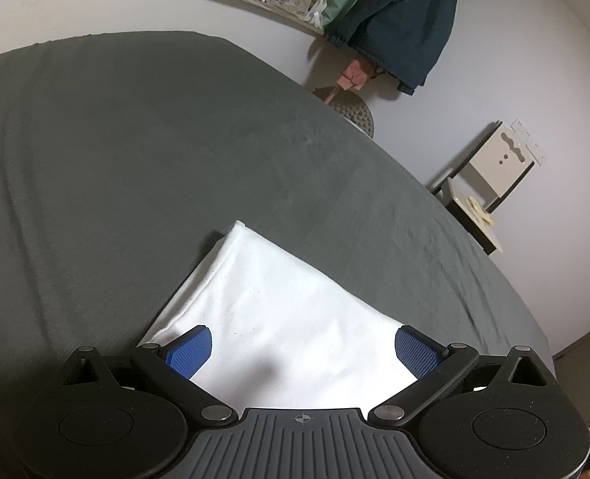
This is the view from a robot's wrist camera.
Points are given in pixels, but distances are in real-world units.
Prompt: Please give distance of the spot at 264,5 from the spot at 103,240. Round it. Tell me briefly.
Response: Best guess: 92 cm.

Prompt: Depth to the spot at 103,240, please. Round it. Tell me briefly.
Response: Roughly 17 cm.

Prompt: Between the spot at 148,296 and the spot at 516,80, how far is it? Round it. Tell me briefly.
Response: roughly 200 cm

